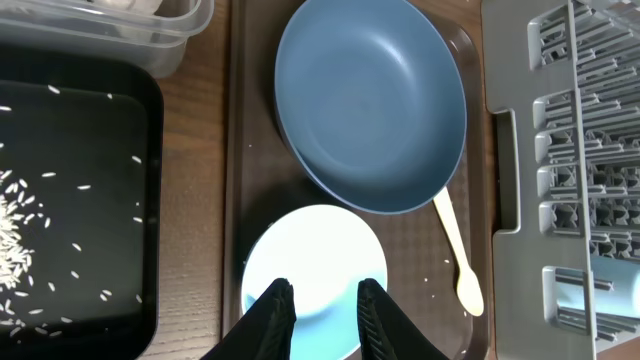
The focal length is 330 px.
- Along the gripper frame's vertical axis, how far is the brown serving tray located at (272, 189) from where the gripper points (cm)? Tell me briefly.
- Shift 5.7cm down.
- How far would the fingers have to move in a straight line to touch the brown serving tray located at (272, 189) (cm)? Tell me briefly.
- Distance is 19.0cm.
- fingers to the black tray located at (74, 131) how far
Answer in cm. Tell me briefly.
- The fingertips are 21.9cm from the black tray located at (74, 131).
